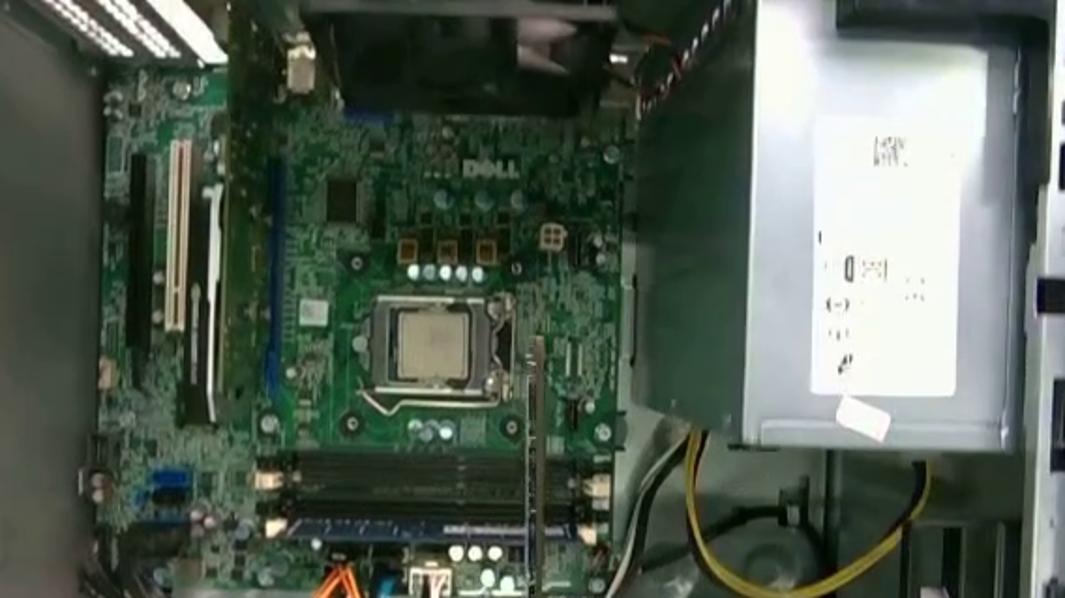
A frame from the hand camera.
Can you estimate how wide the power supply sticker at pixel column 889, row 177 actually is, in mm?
Something like 43 millimeters.
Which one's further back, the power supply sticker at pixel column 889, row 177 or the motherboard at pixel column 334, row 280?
The motherboard is more distant.
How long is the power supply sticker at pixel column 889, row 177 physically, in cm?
Estimated 7.9 centimeters.
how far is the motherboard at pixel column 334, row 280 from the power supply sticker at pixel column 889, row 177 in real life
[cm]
About 23.4 centimeters.
